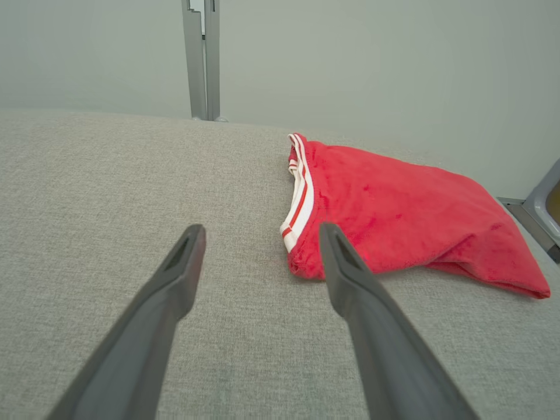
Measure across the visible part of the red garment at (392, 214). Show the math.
Actual span ≈ 17.1 cm
Edges: (291, 205), (515, 225)
Apparent span = √((515 - 291)² + (225 - 205)²) = 225 px
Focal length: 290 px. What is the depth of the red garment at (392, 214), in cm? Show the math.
Depth = focal length × actual span / apparent span = 290 × 17.1 / 225 = 22.0 cm
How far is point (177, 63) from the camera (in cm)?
61.6
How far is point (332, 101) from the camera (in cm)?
65.7
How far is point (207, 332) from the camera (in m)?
0.169
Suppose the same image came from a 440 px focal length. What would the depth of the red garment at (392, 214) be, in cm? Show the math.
Depth = focal length × actual span / apparent span = 440 × 17.1 / 225 = 33.4 cm
